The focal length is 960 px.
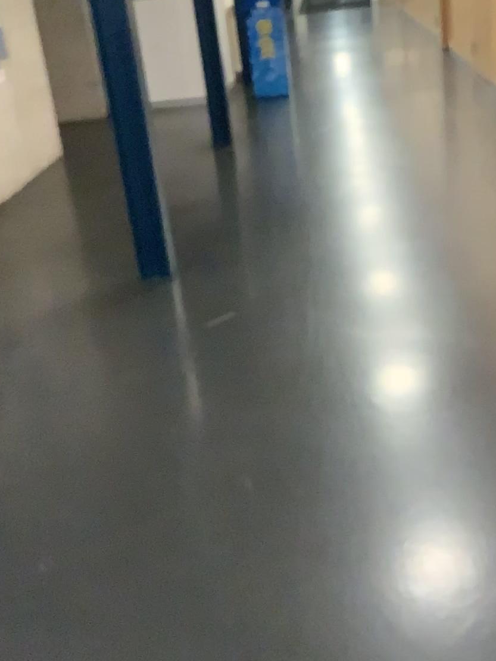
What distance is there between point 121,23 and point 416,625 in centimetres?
299

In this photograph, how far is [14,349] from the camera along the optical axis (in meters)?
3.89

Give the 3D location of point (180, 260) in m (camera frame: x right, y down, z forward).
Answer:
(-0.33, -0.34, 4.70)

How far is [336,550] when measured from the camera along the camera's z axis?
235 centimetres

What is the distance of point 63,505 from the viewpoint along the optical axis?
272cm

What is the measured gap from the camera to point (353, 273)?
4.21 m

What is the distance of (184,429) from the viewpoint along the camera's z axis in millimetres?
3046

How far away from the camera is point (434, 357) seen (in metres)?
3.31

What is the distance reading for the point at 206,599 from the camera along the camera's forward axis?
224cm

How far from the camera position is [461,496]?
2495 mm

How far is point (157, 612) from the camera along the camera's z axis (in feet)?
7.28

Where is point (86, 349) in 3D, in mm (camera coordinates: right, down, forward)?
(-629, 72, 3785)

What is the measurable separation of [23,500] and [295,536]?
0.83 meters

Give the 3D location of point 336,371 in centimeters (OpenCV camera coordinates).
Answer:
(30, 14, 330)
